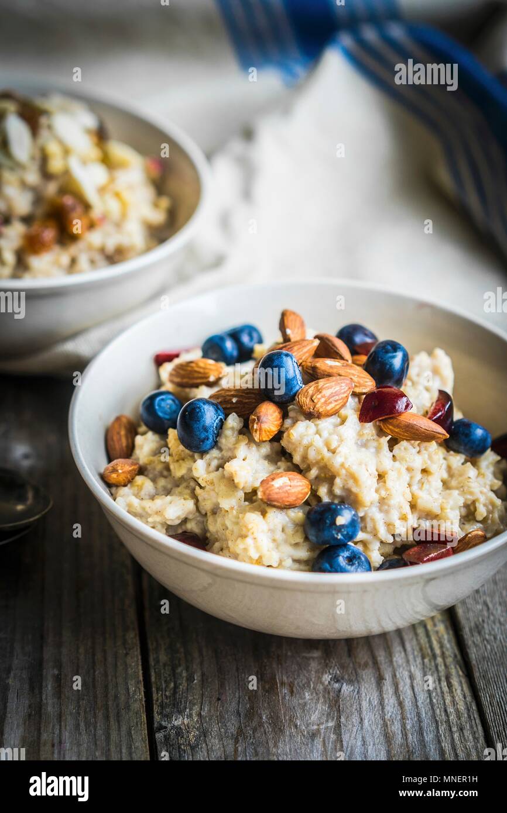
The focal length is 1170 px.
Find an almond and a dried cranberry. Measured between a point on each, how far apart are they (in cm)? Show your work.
Almond: at (340, 370), depth ≈ 33.3 cm
Dried cranberry: at (383, 404), depth ≈ 32.5 cm
Difference in the image plane ≈ 1.5 cm
Depth difference = 33.3 − 32.5 = 0.8 cm
Straight-line distance = √(difference in the image plane² + depth difference²) = √(1.5² + 0.8²) = 1.7 cm
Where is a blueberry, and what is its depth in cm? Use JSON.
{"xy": [341, 560], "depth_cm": 30.7}
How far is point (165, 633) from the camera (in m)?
0.351
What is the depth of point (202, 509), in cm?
32.7
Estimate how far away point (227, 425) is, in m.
0.331
